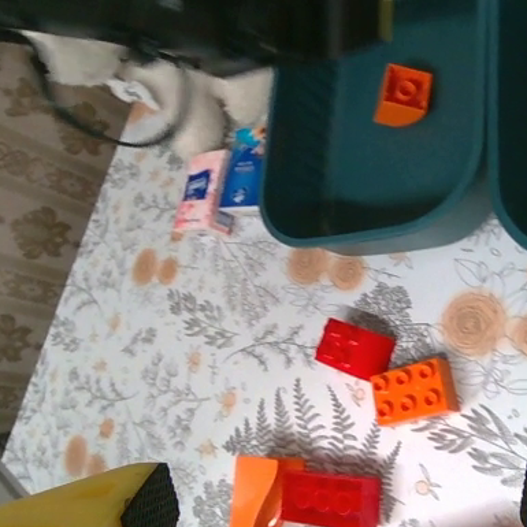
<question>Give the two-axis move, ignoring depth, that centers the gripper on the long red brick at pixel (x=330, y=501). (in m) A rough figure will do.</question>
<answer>0.01 m left and 0.19 m down in the end effector's frame.</answer>
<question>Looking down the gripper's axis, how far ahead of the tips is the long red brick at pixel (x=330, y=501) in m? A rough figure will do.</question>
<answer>The long red brick at pixel (x=330, y=501) is 0.17 m ahead.</answer>
